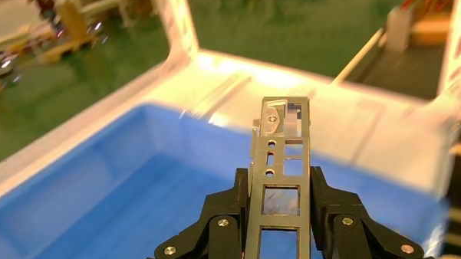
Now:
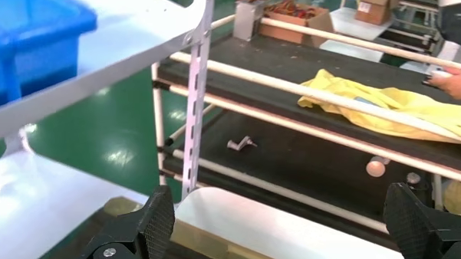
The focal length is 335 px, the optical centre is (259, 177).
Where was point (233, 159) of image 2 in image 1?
hidden
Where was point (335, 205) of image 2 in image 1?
out of view
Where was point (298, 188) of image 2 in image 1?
out of view
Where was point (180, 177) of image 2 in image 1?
hidden
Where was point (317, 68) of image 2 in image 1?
out of view
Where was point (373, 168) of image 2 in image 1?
out of view
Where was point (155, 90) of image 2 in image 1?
hidden
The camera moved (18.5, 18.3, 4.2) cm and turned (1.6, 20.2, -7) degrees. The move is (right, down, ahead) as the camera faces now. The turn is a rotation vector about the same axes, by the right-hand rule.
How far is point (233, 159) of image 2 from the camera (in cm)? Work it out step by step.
Same point in image 1: hidden, so can't triangulate
Estimated depth ≈ 133.0 cm
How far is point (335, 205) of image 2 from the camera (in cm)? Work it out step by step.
Same point in image 1: out of view, so can't triangulate
Estimated depth ≈ 121.3 cm
